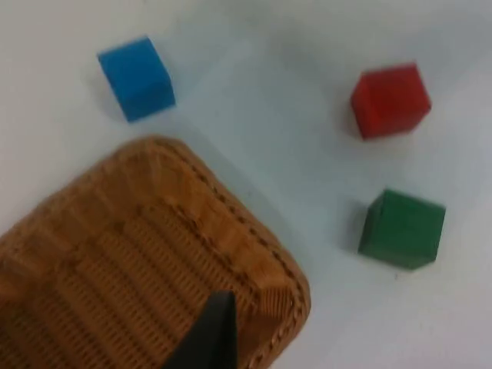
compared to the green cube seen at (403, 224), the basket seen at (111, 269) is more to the left in this shot.
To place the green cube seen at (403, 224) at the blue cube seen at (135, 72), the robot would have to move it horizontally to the left in the image.
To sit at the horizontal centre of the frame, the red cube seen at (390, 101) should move left.
